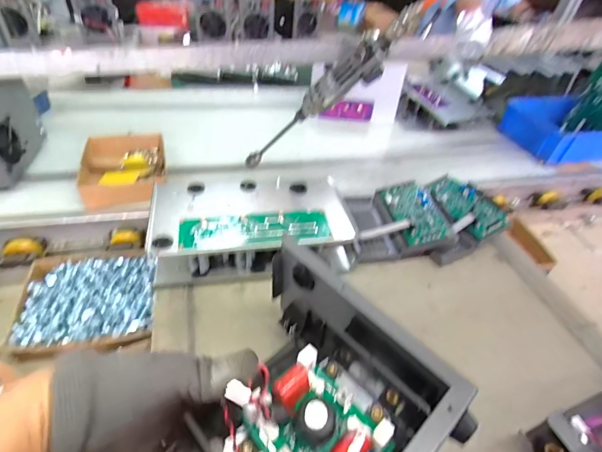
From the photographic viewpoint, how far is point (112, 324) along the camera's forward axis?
0.475 meters

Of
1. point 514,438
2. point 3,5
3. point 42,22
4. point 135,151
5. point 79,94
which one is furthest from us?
point 42,22

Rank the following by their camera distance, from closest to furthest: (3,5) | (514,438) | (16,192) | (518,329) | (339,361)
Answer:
(339,361)
(514,438)
(518,329)
(16,192)
(3,5)

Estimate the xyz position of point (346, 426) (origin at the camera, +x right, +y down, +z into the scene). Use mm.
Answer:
(34, 149, 260)

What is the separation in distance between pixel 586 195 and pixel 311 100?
0.791m

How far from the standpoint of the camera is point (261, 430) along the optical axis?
254 mm

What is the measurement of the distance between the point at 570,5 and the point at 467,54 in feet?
2.770

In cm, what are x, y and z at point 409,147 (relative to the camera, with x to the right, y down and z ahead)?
(29.2, -21.0, 93.7)

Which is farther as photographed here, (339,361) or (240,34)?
(240,34)

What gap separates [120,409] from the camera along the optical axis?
20.9cm

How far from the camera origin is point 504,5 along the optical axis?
2.071 metres

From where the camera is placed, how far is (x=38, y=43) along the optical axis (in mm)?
1143

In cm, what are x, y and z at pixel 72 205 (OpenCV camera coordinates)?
(-39.2, -3.4, 59.8)

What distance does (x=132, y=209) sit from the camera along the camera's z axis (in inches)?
23.48

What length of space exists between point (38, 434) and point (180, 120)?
885 millimetres

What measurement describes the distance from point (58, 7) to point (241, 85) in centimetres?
95.4

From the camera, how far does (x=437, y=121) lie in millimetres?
917

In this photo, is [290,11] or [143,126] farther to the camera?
[290,11]

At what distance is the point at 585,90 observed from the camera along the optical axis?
91.4 centimetres

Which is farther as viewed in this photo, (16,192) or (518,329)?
(16,192)

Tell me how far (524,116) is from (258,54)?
0.830 m

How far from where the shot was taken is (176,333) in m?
0.431

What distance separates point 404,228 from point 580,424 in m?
0.313
